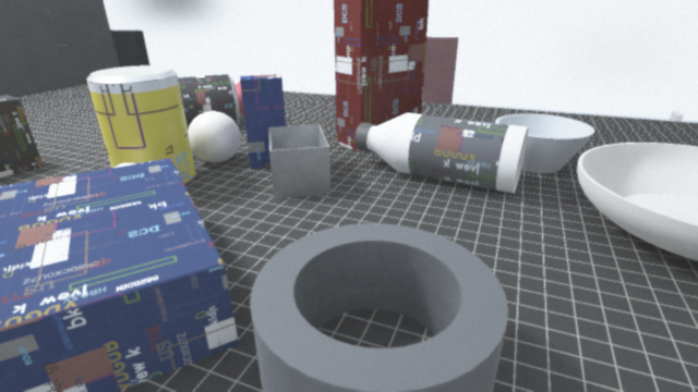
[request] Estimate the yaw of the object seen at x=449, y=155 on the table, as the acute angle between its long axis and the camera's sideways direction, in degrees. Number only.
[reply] 28
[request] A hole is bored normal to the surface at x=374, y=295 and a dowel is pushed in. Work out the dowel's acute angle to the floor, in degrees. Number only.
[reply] 0
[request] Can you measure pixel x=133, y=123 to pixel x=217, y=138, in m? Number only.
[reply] 0.09
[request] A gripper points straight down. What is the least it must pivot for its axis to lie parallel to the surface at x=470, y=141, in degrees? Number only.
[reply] 40
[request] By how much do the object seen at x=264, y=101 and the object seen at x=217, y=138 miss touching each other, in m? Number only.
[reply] 0.01
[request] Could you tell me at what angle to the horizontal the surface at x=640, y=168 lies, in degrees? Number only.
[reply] 47
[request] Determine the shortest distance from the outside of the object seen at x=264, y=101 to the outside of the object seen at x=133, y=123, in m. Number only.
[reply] 0.06
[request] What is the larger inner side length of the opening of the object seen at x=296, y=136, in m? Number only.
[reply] 0.07
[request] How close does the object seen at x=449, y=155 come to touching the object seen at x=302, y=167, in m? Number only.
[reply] 0.04
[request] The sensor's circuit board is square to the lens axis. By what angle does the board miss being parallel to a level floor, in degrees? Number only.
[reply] 64
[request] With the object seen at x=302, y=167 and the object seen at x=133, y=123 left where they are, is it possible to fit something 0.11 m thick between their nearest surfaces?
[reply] No
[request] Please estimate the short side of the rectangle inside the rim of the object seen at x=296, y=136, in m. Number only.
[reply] 0.05
